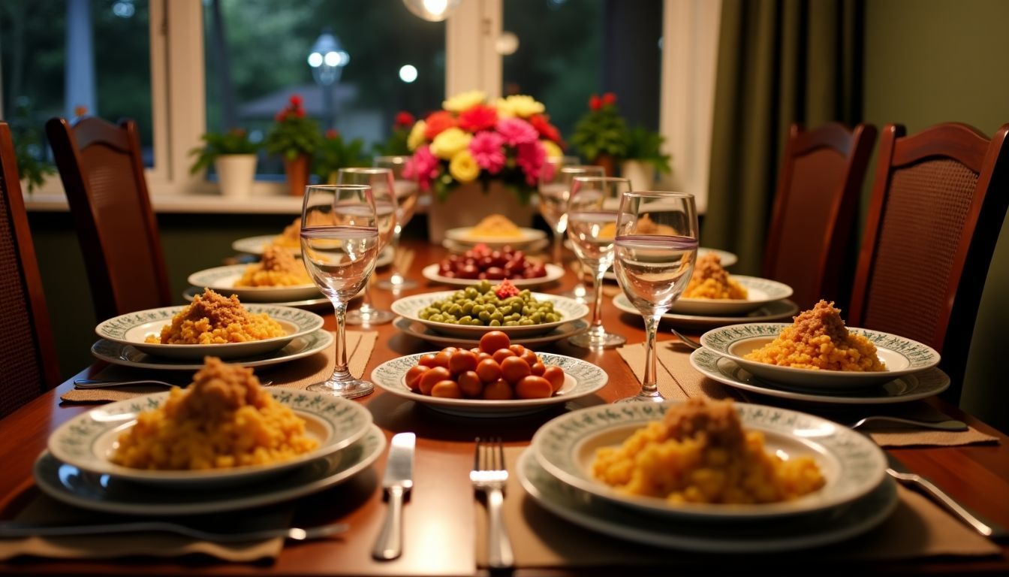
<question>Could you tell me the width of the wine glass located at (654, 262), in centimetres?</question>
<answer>7.1cm</answer>
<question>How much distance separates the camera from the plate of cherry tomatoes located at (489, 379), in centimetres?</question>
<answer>126.1cm</answer>
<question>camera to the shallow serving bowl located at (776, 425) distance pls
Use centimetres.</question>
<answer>116.6cm</answer>
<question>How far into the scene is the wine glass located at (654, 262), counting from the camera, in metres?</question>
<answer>1.274m</answer>
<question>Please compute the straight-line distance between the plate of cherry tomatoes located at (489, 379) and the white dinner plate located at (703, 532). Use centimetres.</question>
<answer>31.5cm</answer>
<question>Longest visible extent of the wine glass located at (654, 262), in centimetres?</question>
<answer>18.6cm</answer>
